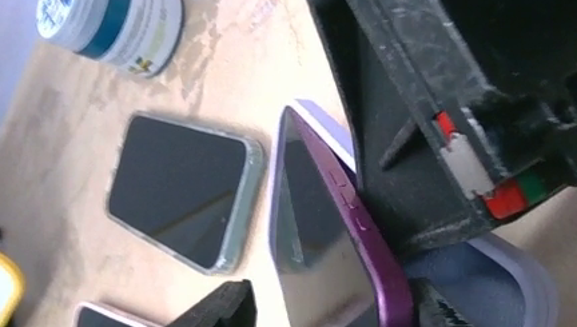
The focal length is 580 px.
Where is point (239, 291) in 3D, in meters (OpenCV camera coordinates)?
(-0.011, 0.029, 0.131)

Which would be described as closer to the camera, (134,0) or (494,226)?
(494,226)

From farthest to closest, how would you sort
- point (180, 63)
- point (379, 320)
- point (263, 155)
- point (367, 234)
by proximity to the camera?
point (180, 63)
point (263, 155)
point (367, 234)
point (379, 320)

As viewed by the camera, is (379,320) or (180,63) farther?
(180,63)

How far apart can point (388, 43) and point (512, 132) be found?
2.7 cm

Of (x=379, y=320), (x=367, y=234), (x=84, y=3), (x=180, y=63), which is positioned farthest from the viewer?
(x=180, y=63)

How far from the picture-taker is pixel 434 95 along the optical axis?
3.25 inches

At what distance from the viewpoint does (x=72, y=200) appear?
472mm

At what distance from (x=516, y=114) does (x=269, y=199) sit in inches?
8.74

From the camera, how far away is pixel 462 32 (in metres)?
0.075

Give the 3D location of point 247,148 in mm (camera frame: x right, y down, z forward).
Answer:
(-20, -7, 297)

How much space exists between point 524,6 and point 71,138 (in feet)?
1.543

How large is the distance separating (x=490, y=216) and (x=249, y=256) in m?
0.218

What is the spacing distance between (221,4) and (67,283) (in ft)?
0.791

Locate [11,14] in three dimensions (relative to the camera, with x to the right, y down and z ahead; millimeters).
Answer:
(-278, -150, 626)

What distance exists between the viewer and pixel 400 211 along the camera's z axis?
0.450 ft

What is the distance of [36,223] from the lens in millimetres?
520

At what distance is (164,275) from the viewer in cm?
35.2

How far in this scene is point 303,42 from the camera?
0.984 feet

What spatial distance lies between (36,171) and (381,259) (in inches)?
19.09

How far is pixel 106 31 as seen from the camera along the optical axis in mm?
370

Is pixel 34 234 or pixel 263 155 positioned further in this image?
pixel 34 234

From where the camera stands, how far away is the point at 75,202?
1.538 ft
